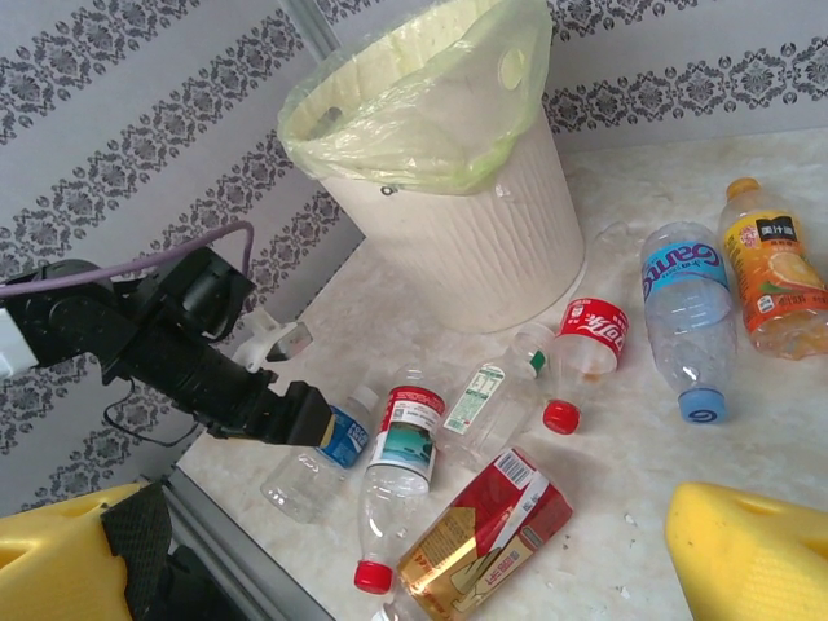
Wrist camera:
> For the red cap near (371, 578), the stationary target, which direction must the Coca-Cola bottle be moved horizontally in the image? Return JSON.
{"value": "left"}
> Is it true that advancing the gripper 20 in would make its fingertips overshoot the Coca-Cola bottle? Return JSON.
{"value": true}
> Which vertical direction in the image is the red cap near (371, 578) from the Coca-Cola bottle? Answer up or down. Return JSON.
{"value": "down"}
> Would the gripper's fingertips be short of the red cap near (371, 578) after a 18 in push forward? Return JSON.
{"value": false}
